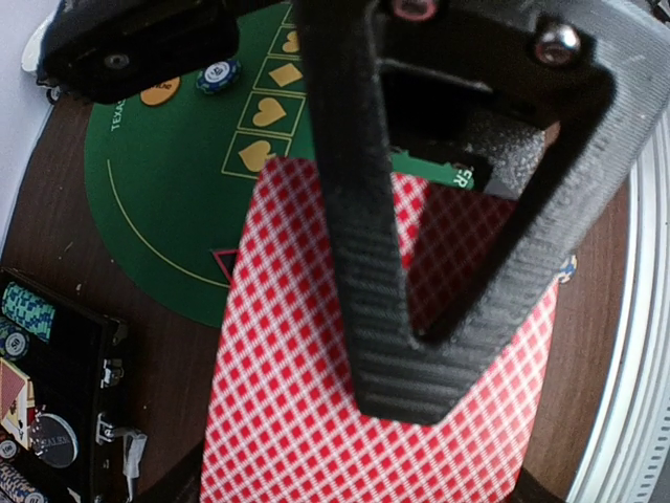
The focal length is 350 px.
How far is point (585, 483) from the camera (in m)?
0.24
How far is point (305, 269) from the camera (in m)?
0.06
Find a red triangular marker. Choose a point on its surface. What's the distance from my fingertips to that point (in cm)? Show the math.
Where the fingertips would meet: pixel (348, 444), depth ~ 9.3 cm
Red triangular marker: pixel (226, 257), depth ~ 27.6 cm
Ahead = object depth - fingertip depth = 27.6 - 9.3 = 18.3 cm
Right of the fingertips ~ -9.7 cm
Down from the fingertips ~ -5.7 cm
Total distance = sqrt(ahead**2 + right**2 + down**2) = sqrt(18.3**2 + (-9.7)**2 + (-5.7)**2) = 21.5 cm
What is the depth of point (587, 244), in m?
0.27
